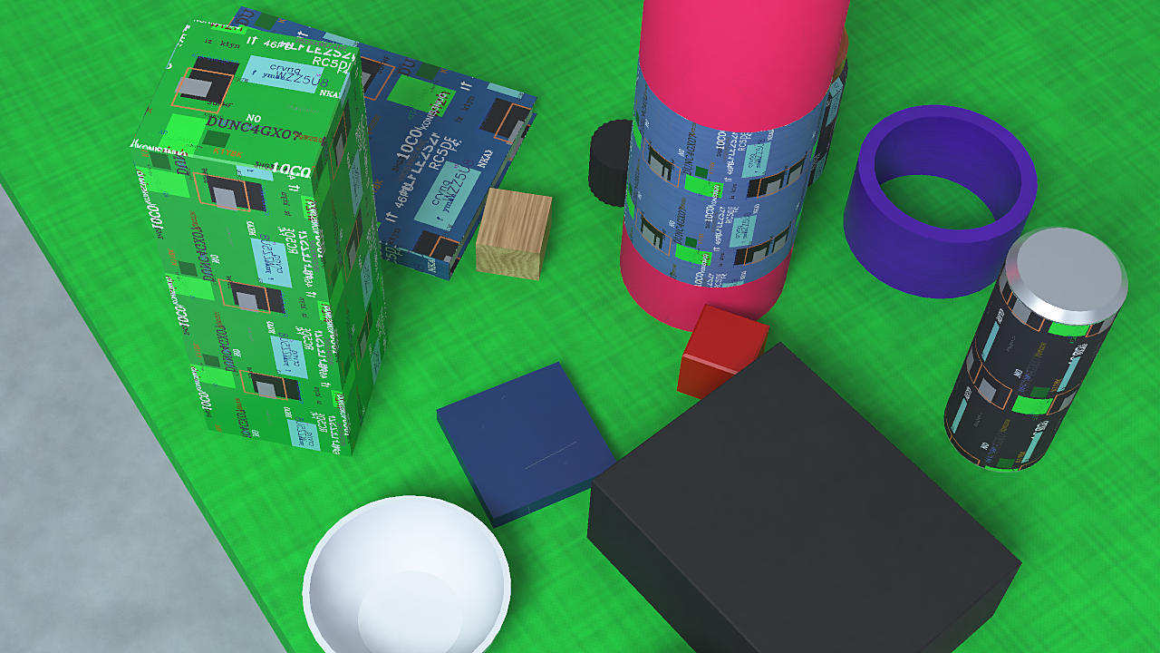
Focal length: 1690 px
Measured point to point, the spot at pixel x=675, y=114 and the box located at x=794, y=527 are 19 centimetres apart.
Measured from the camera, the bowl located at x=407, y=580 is 78 centimetres away.
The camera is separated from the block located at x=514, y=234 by 87 centimetres.
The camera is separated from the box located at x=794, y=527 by 74 centimetres.
